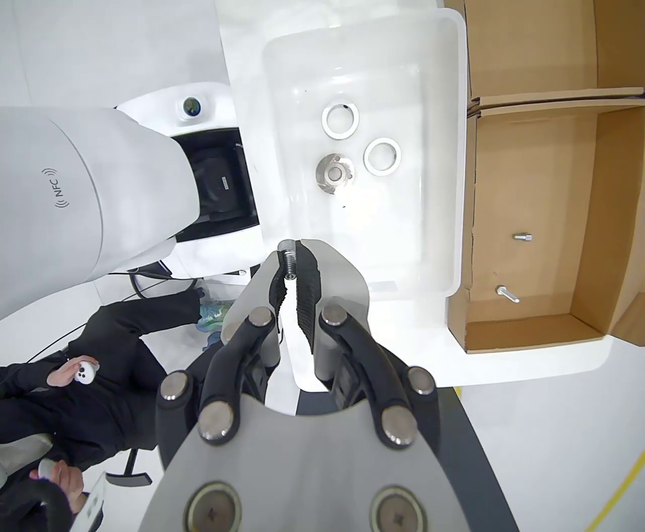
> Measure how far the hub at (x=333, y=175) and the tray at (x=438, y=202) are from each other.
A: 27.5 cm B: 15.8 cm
B: 15.8 cm
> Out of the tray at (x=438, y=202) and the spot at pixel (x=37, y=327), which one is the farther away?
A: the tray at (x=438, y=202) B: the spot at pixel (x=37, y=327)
B: the spot at pixel (x=37, y=327)
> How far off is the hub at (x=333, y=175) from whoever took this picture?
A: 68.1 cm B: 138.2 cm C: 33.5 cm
C: 33.5 cm
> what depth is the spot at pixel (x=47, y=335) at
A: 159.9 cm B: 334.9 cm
A: 159.9 cm
